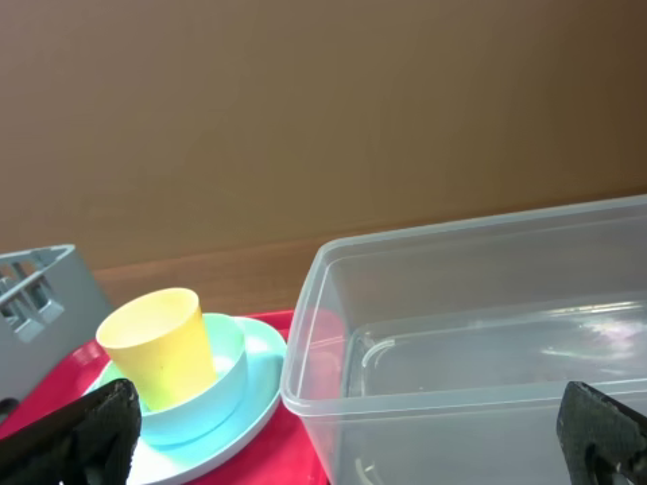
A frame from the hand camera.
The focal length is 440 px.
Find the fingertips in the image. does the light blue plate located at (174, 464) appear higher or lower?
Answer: Lower.
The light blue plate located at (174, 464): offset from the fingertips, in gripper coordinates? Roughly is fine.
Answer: 5 in to the left, 8 in down and 6 in forward.
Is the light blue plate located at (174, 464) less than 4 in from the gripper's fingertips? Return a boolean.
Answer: False
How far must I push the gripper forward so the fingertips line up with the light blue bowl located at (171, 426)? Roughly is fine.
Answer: 6 in.
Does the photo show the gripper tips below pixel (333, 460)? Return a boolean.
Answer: False.
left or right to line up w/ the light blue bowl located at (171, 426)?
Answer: Left.
